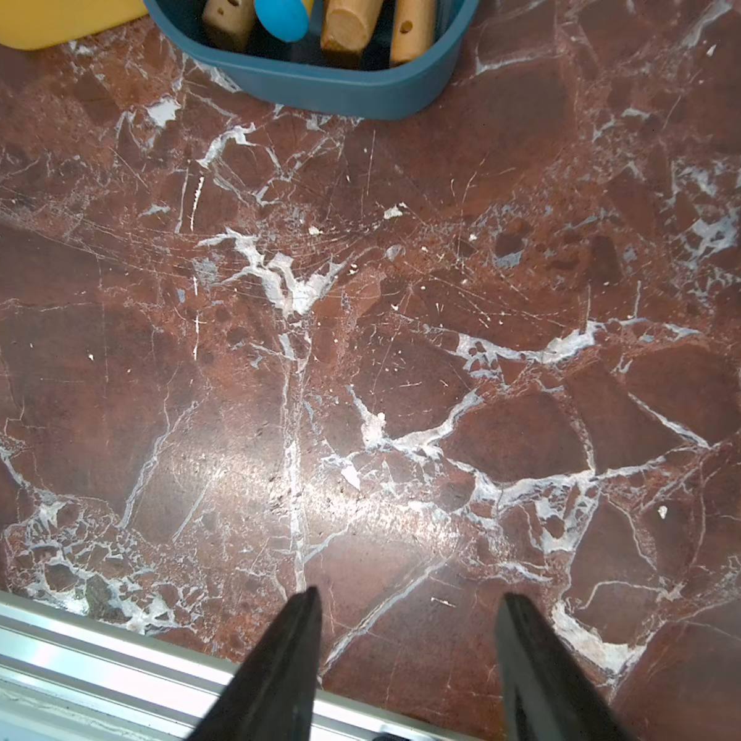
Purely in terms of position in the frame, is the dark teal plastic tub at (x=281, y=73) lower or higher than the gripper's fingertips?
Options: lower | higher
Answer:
higher
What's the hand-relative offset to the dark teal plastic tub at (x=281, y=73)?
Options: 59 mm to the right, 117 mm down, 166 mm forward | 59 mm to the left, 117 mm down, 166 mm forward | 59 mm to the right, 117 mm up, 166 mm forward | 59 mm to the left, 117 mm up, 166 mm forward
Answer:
59 mm to the left, 117 mm up, 166 mm forward
